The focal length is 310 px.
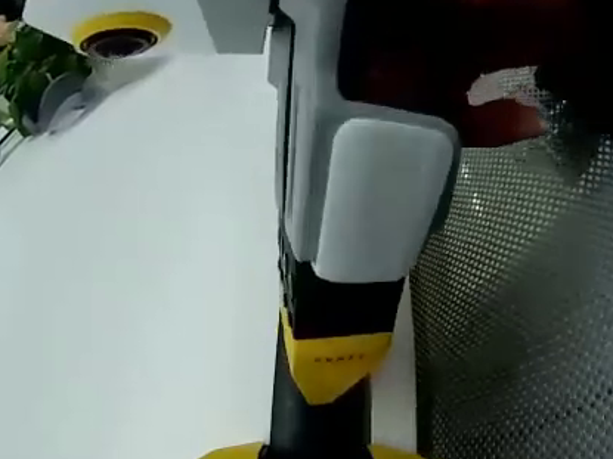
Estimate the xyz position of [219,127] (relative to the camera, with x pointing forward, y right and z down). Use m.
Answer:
(0.282, -0.083, -0.100)

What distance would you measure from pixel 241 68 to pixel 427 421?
453 mm

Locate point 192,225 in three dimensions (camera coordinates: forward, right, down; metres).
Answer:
(0.197, -0.075, -0.005)

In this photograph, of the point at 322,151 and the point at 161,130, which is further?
the point at 161,130

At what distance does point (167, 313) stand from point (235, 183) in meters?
0.105

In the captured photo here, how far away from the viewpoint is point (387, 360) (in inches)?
5.10

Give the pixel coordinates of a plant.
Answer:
(30,59)

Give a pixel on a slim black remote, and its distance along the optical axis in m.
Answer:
[310,421], 0.095 m

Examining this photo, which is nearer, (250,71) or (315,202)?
(315,202)

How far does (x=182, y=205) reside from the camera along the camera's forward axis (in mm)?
211

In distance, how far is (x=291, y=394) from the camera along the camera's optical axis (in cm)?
10.3

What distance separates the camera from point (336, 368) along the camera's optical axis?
7.6 centimetres

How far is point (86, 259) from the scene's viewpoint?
0.611 feet

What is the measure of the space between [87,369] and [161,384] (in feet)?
0.177

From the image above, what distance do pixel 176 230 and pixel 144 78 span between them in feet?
1.360

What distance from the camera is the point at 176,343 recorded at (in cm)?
14.4

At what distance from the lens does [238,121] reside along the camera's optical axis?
0.938 feet

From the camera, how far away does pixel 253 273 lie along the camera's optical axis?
0.553 feet

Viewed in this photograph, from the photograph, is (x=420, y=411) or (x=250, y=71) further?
(x=250, y=71)
